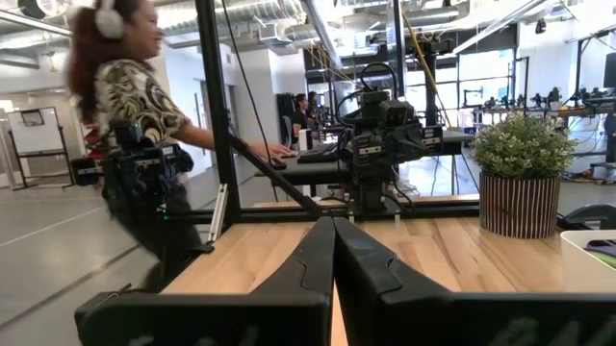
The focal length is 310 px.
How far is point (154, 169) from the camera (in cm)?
82.9
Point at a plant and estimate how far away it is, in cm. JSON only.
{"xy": [521, 149], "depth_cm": 55.2}
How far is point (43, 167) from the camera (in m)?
4.738
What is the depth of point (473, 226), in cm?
66.8
